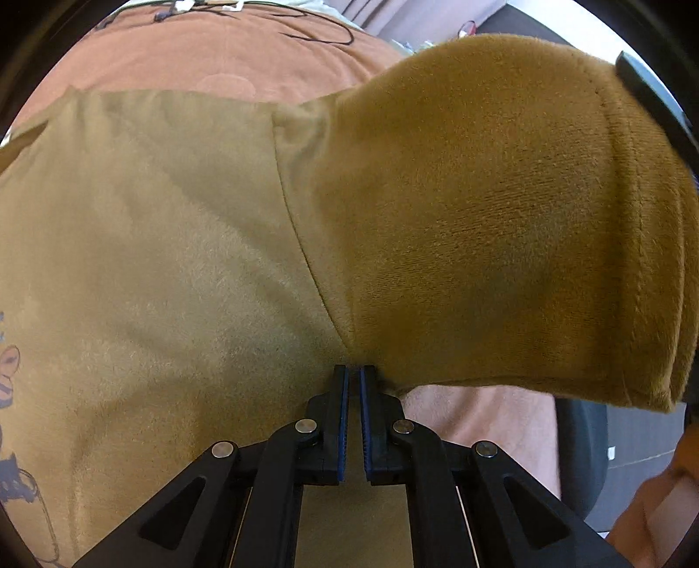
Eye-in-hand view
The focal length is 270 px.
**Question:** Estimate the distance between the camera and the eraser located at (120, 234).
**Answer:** not visible

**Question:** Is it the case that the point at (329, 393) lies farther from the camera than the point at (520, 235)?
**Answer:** yes

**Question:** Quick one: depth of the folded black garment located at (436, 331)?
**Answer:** can't see any folded black garment

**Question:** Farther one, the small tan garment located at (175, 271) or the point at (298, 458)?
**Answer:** the small tan garment located at (175, 271)

